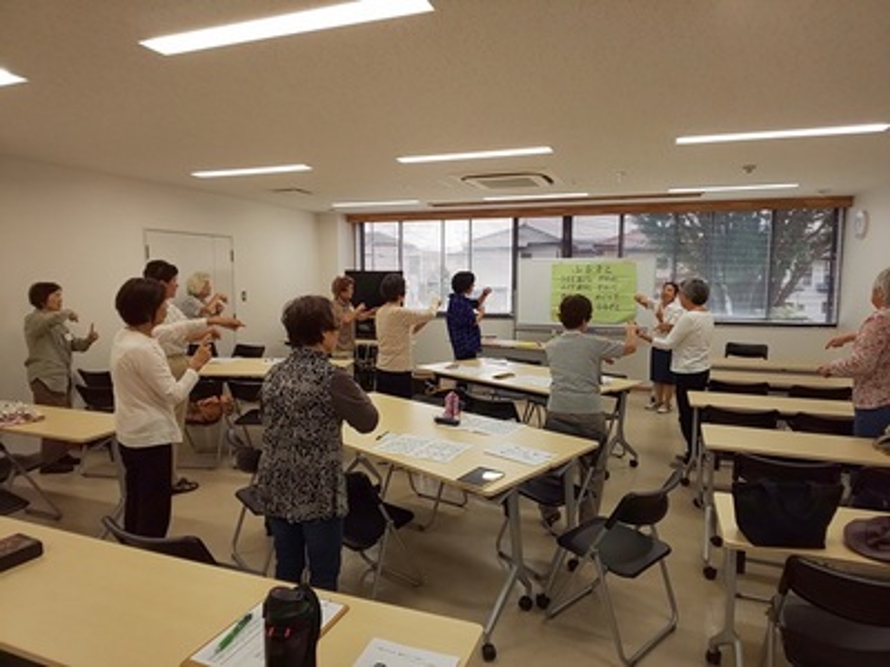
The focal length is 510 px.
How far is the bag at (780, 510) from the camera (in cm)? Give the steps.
Opposite edges: (732, 498), (839, 502)
True size ≈ 38.7 cm
Size in pixels = √((839 − 732)² + (502 − 498)²) = 107 px
Depth = focal length × true size ÷ size in pixels = 510 × 38.7 ÷ 107 = 184.5 cm
